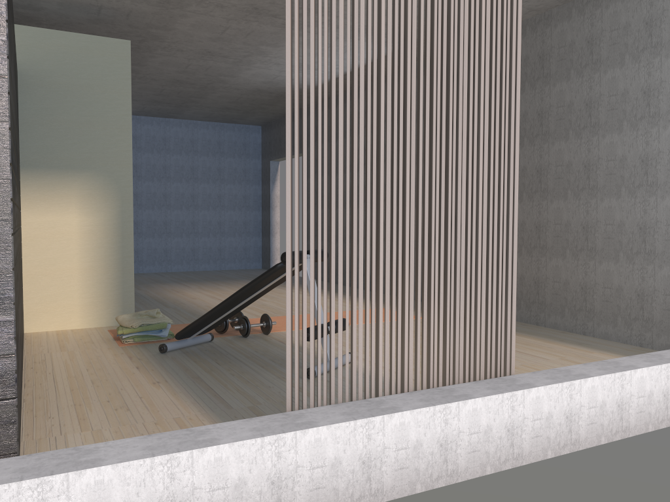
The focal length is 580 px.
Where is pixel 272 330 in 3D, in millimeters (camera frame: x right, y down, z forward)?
(-533, 678, 4945)

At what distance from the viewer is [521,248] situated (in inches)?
211

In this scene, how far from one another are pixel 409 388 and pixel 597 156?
10.5 ft

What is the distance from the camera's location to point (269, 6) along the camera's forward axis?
495cm

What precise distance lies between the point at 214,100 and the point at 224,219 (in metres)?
2.71

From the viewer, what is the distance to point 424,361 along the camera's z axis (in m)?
2.35

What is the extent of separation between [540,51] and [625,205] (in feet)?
5.33

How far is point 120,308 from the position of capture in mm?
5159

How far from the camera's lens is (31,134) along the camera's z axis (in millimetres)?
4768

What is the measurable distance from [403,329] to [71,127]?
385 centimetres

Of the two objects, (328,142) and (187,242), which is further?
(187,242)

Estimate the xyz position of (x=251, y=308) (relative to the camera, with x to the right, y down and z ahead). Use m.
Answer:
(-0.89, 0.61, 6.21)

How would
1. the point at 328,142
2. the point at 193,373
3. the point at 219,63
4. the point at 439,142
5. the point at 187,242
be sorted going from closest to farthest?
the point at 439,142
the point at 193,373
the point at 219,63
the point at 328,142
the point at 187,242

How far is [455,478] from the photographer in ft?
7.16

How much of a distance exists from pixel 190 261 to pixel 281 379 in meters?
7.67

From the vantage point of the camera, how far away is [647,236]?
4.27 meters

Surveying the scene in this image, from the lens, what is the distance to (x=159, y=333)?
4462 millimetres

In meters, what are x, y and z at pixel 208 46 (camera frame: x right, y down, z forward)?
(-1.33, -2.15, 6.09)

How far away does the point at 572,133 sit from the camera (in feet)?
15.9

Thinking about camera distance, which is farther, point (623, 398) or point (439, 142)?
point (623, 398)

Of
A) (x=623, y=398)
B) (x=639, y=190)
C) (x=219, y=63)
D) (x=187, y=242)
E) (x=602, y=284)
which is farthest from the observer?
(x=187, y=242)

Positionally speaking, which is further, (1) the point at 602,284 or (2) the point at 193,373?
(1) the point at 602,284

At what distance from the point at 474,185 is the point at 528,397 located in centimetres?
89
